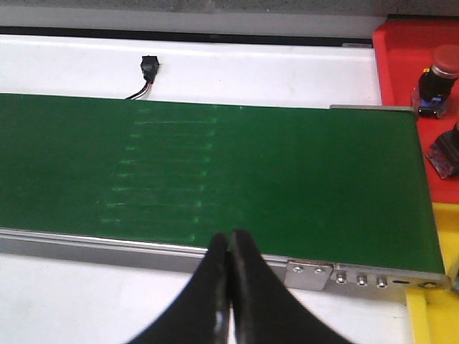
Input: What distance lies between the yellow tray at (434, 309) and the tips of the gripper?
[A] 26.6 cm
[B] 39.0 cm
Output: [A]
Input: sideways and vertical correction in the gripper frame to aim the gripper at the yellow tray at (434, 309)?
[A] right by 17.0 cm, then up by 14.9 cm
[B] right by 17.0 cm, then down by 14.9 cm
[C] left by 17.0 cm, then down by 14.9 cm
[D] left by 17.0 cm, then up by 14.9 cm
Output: [B]
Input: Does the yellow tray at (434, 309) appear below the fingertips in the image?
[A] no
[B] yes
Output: [B]
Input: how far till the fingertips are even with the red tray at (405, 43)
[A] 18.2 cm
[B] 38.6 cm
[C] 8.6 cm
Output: [B]
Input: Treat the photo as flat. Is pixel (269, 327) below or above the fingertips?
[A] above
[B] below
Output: [B]
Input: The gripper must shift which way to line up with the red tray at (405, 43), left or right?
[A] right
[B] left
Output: [A]
